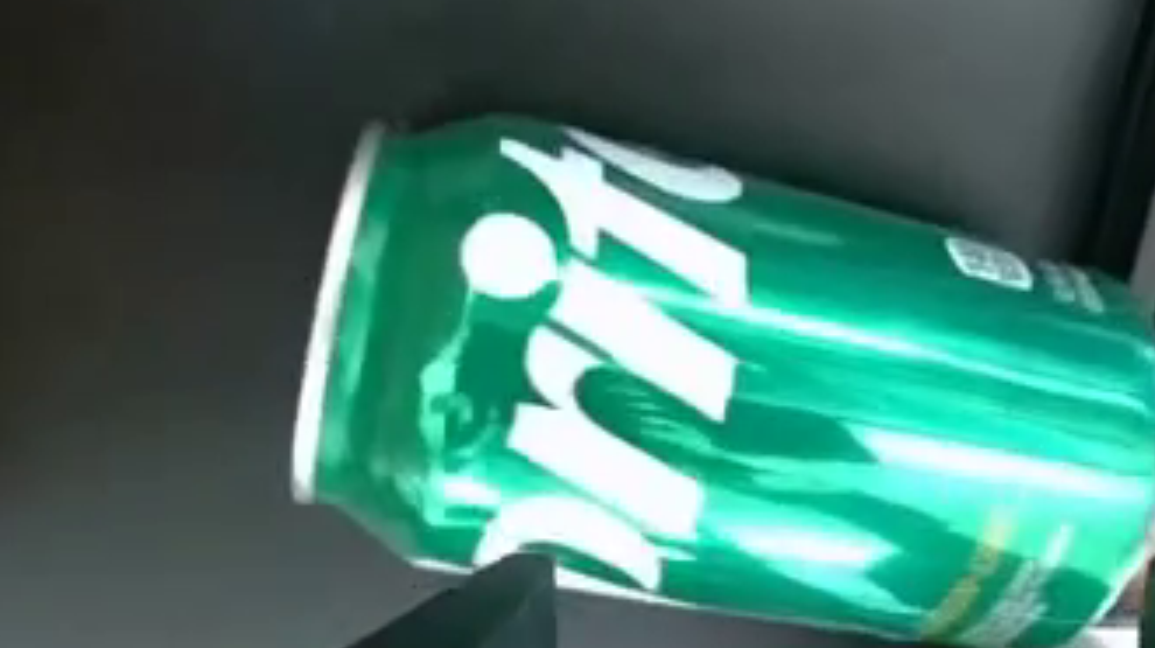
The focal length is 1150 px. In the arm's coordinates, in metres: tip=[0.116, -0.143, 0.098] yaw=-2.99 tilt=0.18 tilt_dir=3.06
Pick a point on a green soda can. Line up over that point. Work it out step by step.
Green soda can: at (673, 373)
Where the gripper would land: (754, 404)
Gap right in the picture ≈ -0.011 m
Gap up in the picture ≈ 0.005 m
Picture right, in the arm's axes = (cos(yaw), sin(yaw)) = (cos(-2.99), sin(-2.99)) = (-0.989, -0.151)
Picture up, in the arm's axes = (-sin(yaw), cos(yaw)) = (0.151, -0.989)
Move = gap right * picture right + gap up * picture up = -0.011 * (-0.989, -0.151) + 0.005 * (0.151, -0.989) = (0.012, -0.003) m
Goal = tip + move = (0.116, -0.143) + (0.012, -0.003) = (0.128, -0.146) m
Distance to move = sqrt(0.012^2 + (-0.003)^2) = 0.012 m
Lined up before moving (within 0.02 m)? 0.012 < 0.02, so yes
